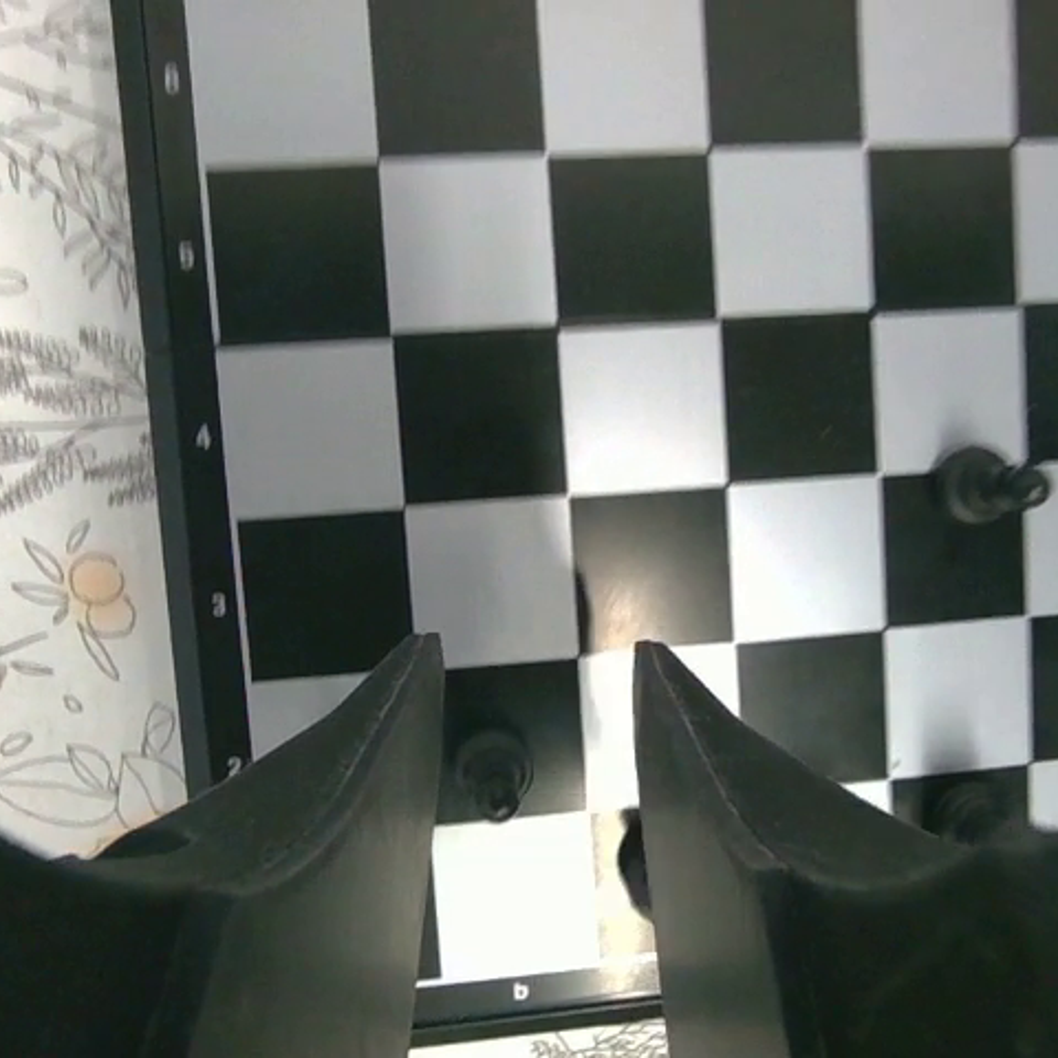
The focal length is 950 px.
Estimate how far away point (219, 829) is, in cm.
7.4
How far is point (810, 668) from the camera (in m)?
0.193
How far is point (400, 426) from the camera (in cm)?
18.0
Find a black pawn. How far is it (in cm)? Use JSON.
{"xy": [988, 490], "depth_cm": 18.9}
